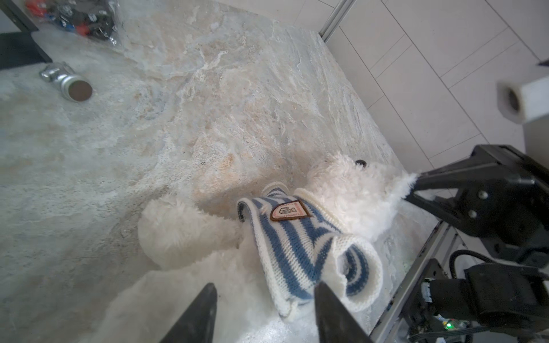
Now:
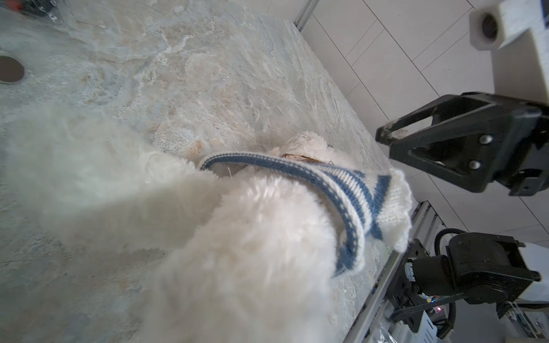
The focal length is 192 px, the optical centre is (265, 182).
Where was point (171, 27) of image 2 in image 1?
[207, 44]
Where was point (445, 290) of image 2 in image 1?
[462, 314]
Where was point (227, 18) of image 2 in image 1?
[257, 32]
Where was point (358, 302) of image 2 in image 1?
[373, 318]
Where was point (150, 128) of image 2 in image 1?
[190, 141]
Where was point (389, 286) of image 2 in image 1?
[404, 304]
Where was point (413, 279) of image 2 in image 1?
[430, 300]
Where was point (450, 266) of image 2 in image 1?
[470, 293]
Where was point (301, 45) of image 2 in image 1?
[326, 56]
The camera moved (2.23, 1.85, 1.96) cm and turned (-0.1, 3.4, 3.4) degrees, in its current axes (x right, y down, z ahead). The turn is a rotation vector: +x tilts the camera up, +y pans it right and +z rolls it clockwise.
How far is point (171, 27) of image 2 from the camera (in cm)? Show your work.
Match in image 1: (207, 44)
Lens distortion: small, but non-square pixels can throw off triangulation
Estimated depth ≈ 35.7 cm
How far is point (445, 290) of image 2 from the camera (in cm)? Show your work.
Match in image 1: (462, 314)
Lens distortion: small, but non-square pixels can throw off triangulation
Estimated depth ≈ 32.7 cm
